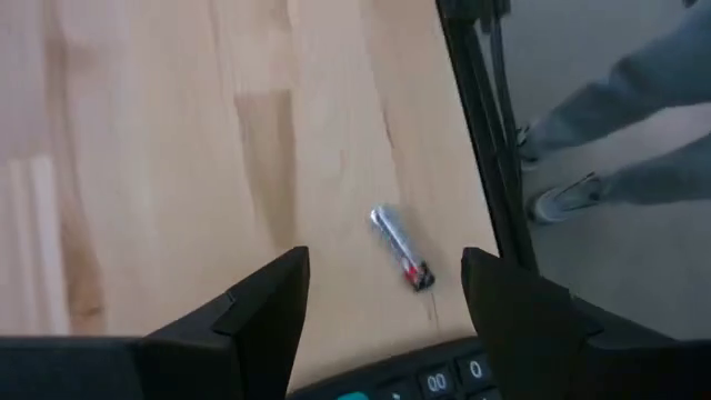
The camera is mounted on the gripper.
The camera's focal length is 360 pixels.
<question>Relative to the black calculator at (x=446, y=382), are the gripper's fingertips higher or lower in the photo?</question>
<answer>Higher.</answer>
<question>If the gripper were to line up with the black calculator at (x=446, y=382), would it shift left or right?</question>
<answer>right</answer>
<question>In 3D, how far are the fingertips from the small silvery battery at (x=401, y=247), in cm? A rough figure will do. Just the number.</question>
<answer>9</answer>
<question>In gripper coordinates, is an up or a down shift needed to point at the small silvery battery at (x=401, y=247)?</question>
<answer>down</answer>
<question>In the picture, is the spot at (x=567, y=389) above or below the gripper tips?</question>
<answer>Below.</answer>
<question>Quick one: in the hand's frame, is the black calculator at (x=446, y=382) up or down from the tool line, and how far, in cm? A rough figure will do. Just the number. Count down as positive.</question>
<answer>9</answer>
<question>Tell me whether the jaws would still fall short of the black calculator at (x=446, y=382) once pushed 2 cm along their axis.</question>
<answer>Yes.</answer>
